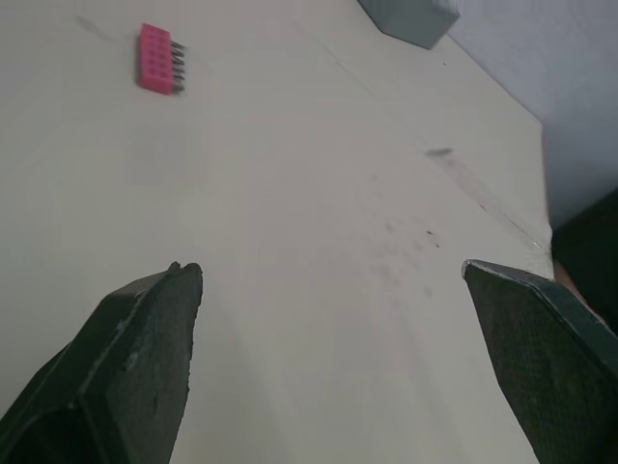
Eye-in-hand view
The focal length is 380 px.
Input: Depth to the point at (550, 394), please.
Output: Around 6.6 centimetres
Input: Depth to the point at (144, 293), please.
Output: Around 7.0 centimetres
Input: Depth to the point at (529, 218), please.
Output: Around 38.6 centimetres
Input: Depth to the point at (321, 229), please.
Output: Around 21.6 centimetres
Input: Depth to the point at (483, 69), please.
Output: Around 66.0 centimetres
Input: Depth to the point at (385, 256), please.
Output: Around 23.3 centimetres
